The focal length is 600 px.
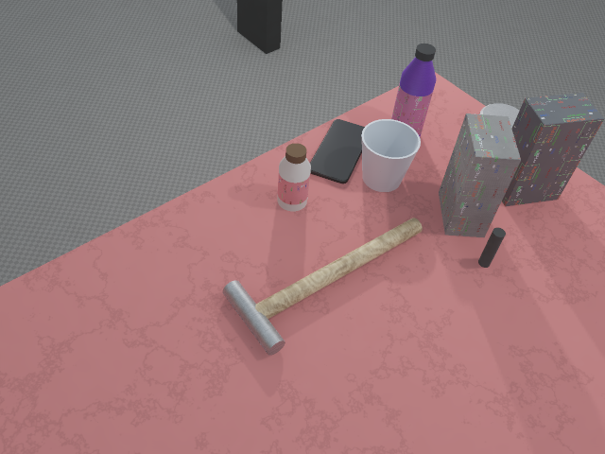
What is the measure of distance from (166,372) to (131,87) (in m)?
1.592

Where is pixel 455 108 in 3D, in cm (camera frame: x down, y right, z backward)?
(-22.1, 28.5, -112.4)

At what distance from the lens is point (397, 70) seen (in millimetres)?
2298

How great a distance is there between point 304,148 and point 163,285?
0.907 feet

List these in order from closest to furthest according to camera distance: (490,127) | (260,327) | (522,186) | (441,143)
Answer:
(260,327) → (490,127) → (522,186) → (441,143)

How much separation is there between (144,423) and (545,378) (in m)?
0.504

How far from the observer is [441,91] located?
1156 millimetres

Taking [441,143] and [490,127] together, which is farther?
[441,143]

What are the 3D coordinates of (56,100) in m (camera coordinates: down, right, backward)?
(-0.429, -0.837, -2.049)

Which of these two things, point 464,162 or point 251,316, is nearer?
point 251,316

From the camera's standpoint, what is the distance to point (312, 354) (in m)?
0.775

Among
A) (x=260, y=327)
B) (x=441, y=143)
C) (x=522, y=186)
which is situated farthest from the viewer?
(x=441, y=143)

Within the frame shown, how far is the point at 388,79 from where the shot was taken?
7.399 feet

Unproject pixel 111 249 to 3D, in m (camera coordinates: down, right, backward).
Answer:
(0.032, -0.273, -0.861)

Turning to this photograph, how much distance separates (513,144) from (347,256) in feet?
0.895

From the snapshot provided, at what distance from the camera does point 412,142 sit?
0.947m

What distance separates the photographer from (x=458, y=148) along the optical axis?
87.7cm

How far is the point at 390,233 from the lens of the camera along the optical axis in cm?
88.2

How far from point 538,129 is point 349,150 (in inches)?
11.92

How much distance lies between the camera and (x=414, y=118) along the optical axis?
3.297 feet

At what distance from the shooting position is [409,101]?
0.981 metres

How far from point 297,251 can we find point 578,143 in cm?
44.2

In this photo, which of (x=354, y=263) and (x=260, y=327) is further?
(x=354, y=263)
